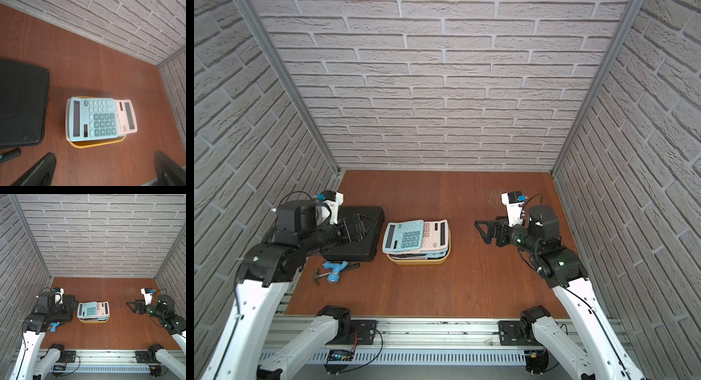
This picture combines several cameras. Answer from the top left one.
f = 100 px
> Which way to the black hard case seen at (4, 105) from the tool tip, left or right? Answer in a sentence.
To line up with the black hard case seen at (4, 105), the gripper must shift left.
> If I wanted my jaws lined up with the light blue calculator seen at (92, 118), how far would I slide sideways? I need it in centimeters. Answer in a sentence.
The TCP must translate sideways to align with the light blue calculator seen at (92, 118), by 4.0 cm left.
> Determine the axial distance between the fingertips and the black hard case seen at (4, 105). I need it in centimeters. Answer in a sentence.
To be level with the black hard case seen at (4, 105), the gripper must still advance 16.6 cm.
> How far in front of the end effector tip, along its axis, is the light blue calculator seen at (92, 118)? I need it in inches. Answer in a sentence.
Along the tool axis, the light blue calculator seen at (92, 118) sits beyond the tool tip by 7.7 in.
